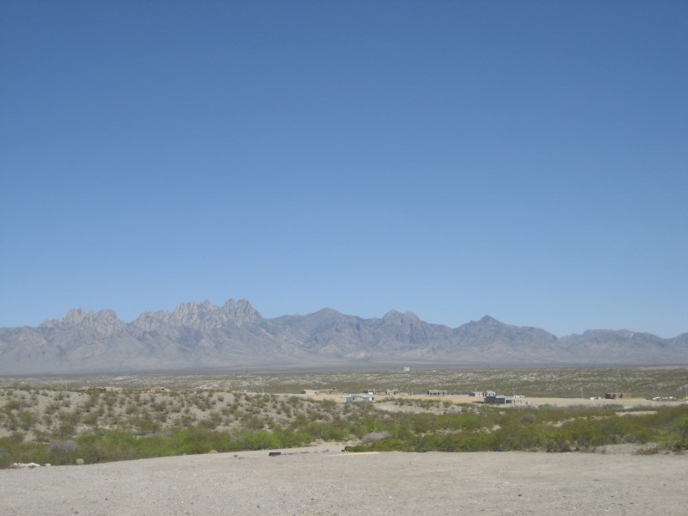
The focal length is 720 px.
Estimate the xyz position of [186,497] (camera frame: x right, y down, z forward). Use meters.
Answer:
(-3.35, 5.09, 15.36)

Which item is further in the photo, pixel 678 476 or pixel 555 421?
pixel 555 421

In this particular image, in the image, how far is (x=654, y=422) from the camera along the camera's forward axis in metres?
26.4

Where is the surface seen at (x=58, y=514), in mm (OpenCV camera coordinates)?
(-5373, 4838, 13625)

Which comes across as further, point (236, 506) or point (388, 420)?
point (388, 420)

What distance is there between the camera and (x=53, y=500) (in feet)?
49.8

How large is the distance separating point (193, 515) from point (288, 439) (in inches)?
677

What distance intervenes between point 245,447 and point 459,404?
29411mm

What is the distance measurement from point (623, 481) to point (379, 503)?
18.4 feet

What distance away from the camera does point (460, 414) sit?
147 ft

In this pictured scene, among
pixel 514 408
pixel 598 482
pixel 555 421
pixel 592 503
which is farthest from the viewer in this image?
pixel 514 408

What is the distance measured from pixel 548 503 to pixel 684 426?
11088 millimetres

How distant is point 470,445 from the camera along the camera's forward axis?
2458cm

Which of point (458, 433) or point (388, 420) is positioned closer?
point (458, 433)

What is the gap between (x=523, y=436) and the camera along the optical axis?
24.5m

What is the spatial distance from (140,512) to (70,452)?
1171 cm

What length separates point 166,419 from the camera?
37.2m

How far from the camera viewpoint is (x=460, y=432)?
1241 inches

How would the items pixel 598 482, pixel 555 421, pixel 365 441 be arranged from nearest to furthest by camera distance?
pixel 598 482, pixel 365 441, pixel 555 421

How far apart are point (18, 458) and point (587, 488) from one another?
18298mm

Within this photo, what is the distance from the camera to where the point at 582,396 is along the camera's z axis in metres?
71.7

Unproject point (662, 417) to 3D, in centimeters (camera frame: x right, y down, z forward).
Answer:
(1192, 597, 2705)

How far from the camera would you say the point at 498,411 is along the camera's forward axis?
47125mm
